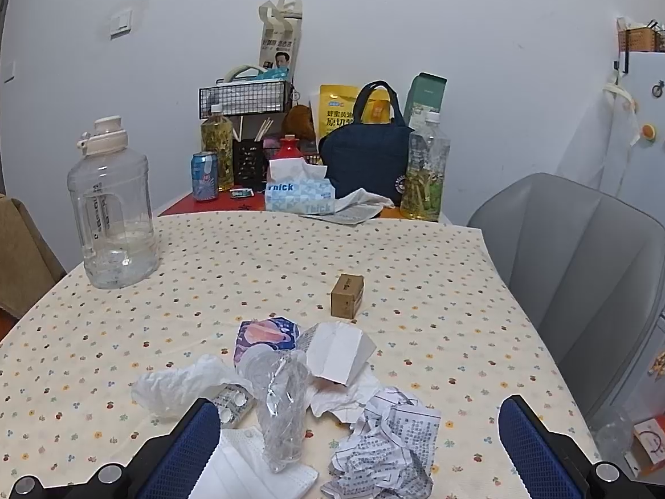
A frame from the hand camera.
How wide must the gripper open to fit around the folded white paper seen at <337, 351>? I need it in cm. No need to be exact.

5 cm

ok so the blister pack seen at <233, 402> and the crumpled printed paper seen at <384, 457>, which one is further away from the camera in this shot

the blister pack

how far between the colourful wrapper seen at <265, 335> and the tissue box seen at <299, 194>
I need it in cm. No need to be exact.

42 cm

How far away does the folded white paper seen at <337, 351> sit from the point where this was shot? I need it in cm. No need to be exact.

26 cm

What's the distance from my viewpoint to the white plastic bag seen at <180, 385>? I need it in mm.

215 mm

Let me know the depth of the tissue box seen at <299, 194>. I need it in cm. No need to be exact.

66 cm

